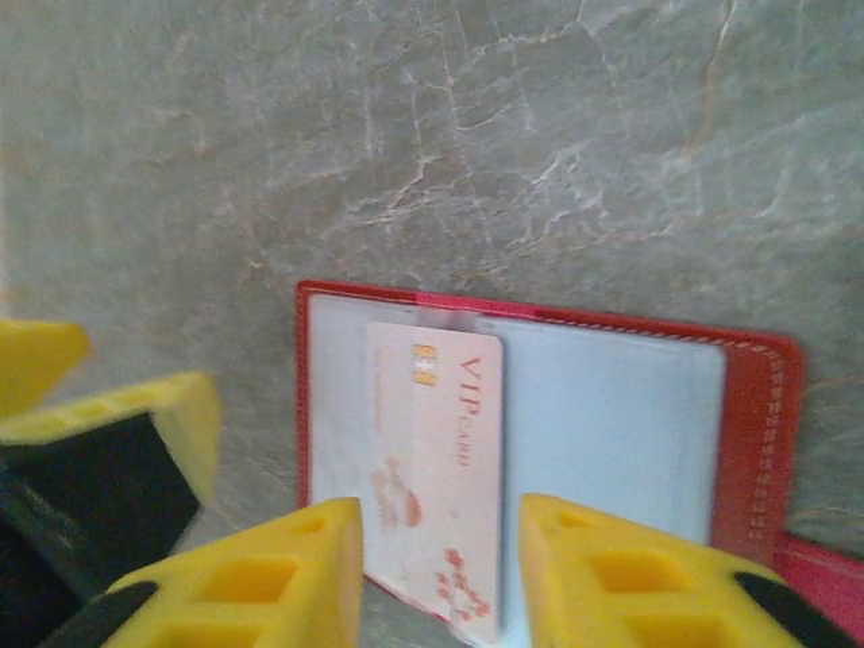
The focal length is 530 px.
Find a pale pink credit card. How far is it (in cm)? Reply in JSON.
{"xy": [434, 539], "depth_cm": 16.4}
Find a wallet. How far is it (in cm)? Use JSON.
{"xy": [658, 424], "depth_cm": 11.7}
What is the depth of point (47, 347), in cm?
21.7
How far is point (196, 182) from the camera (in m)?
0.254
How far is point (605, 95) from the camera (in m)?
0.124
